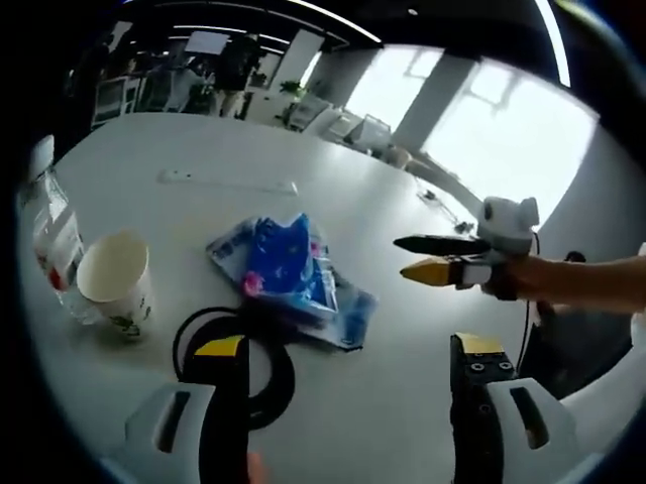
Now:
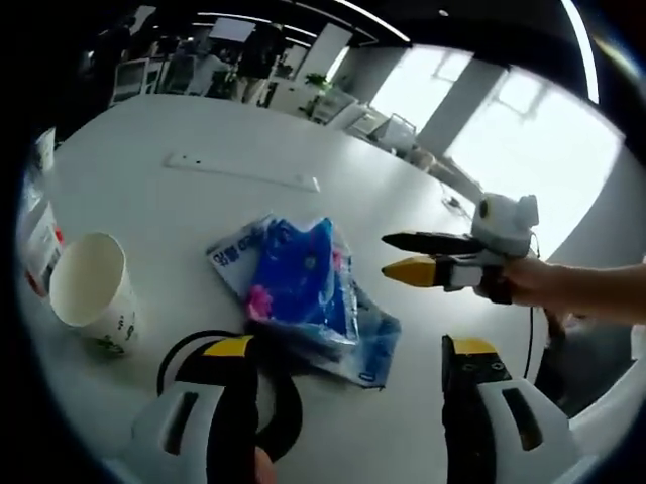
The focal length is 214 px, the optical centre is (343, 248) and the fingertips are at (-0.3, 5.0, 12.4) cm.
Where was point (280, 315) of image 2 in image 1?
[270, 292]
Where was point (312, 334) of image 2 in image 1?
[298, 306]
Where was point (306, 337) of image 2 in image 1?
[292, 306]
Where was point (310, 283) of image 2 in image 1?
[293, 267]
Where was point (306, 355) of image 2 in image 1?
[294, 323]
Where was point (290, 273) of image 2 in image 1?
[276, 260]
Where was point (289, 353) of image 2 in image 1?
[279, 323]
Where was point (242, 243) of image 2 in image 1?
[235, 240]
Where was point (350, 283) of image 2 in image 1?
[328, 268]
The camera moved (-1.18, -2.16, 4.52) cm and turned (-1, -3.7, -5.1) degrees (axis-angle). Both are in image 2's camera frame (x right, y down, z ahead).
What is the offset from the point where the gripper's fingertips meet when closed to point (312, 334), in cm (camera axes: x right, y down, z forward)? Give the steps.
In image 1: (298, 306)
Lens distortion: too large to triangulate
Estimated depth ≈ 15.5 cm
Right of the camera ≈ -2.4 cm
Down from the camera ≈ 6.6 cm
Offset = (right, down, depth) - fingertips = (-2.4, 6.6, 15.5) - (-0.3, 5.0, 12.4) = (-2.1, 1.6, 3.1) cm
Between the fingers? no
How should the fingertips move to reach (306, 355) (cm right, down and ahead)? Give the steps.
In image 1: (294, 323)
Lens distortion: too large to triangulate
Estimated depth ≈ 16.3 cm
Right of the camera ≈ -3.2 cm
Down from the camera ≈ 9.0 cm
Offset = (right, down, depth) - fingertips = (-3.2, 9.0, 16.3) - (-0.3, 5.0, 12.4) = (-2.9, 4.0, 3.9) cm
Between the fingers? no
